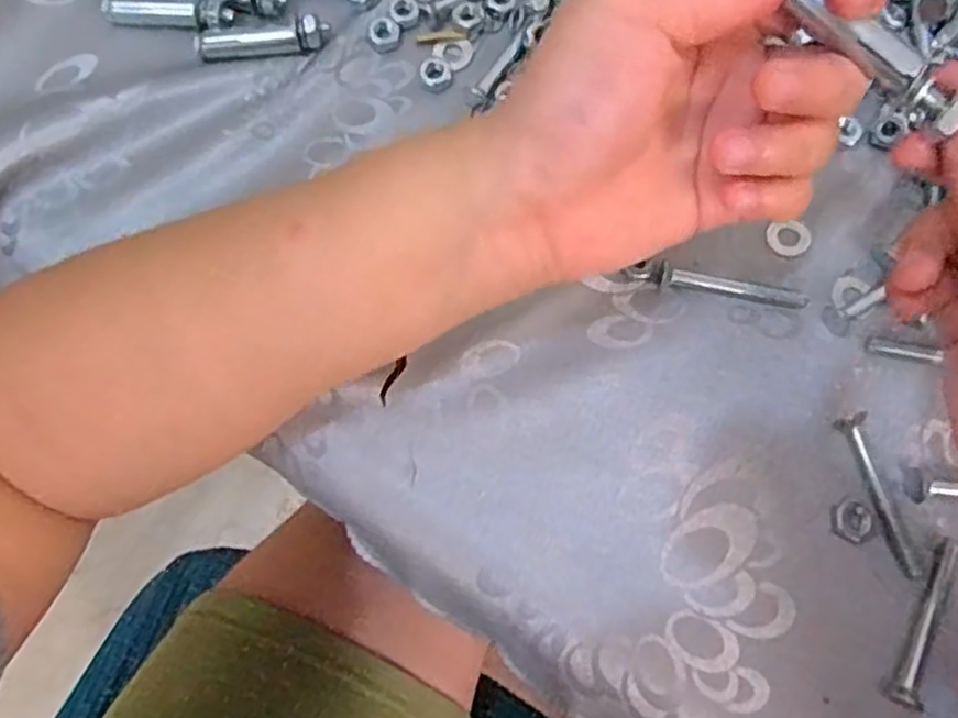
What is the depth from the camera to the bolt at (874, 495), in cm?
26.5
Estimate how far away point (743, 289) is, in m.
0.286
